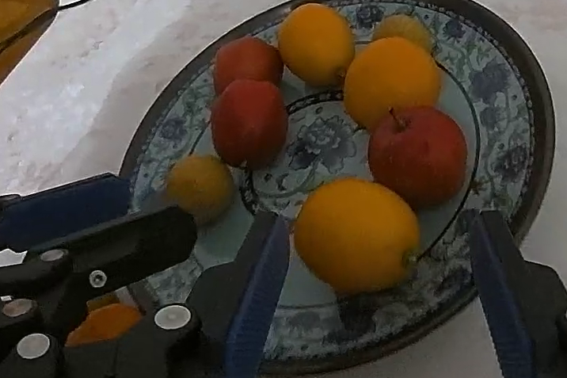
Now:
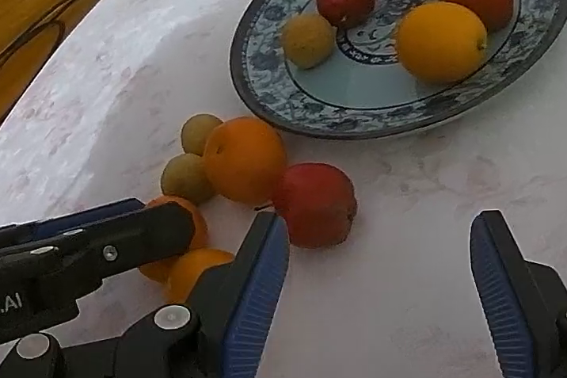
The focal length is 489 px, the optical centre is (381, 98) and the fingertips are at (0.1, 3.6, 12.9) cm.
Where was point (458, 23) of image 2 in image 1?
[378, 218]
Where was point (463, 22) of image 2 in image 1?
[385, 217]
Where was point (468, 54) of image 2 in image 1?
[388, 266]
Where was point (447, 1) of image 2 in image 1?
[368, 178]
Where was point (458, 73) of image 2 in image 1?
[376, 283]
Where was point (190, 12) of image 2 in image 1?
[98, 97]
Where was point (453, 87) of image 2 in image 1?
[371, 295]
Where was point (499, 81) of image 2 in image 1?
[432, 299]
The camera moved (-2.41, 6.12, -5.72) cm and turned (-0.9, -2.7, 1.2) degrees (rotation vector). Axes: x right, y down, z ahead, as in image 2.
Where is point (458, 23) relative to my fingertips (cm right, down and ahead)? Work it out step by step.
Same point in image 1: (378, 218)
Lens distortion: small
Corrected for the turn = (378, 218) rotated by (0.9, 2.7, -1.2) degrees = (403, 210)
Shift in y = 210 - 23 = 187 px
Pixels from centre = 210 - 98 = 112 px
Depth = (focal length * move down - pixels from centre * move ahead) / shift = (489 * 6.12 - 112 * (-5.72)) / 187 = (2992.68 - (-640.64)) / 187 = 3633.32 / 187 = 19.4 cm
Right of the camera = (x - centre x) * depth / focal length = (458 - 381) * 19.4 / 489 = 3.1 cm
Down from the camera = (y - centre y) * depth / focal length = (23 - 98) * 19.4 / 489 = -3.0 cm
Offset = (right, down, depth) - fingertips = (3.1, -3.0, 19.4) - (0.1, 3.6, 12.9) = (3.0, -6.6, 6.5) cm
Is that point where the fingertips would close? no
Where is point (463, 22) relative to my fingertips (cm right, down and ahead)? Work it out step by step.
Same point in image 1: (385, 217)
Lens distortion: small
Corrected for the turn = (385, 217) rotated by (0.9, 2.7, -1.2) degrees = (410, 209)
Shift in y = 209 - 22 = 187 px
Pixels from centre = 209 - 98 = 111 px
Depth = (focal length * move down - pixels from centre * move ahead) / shift = (489 * 6.12 - 111 * (-5.72)) / 187 = (2992.68 - (-634.92)) / 187 = 3627.6 / 187 = 19.4 cm
Right of the camera = (x - centre x) * depth / focal length = (463 - 381) * 19.4 / 489 = 3.3 cm
Down from the camera = (y - centre y) * depth / focal length = (22 - 98) * 19.4 / 489 = -3.0 cm
Offset = (right, down, depth) - fingertips = (3.3, -3.0, 19.4) - (0.1, 3.6, 12.9) = (3.2, -6.6, 6.5) cm
Is that point where the fingertips would close? no
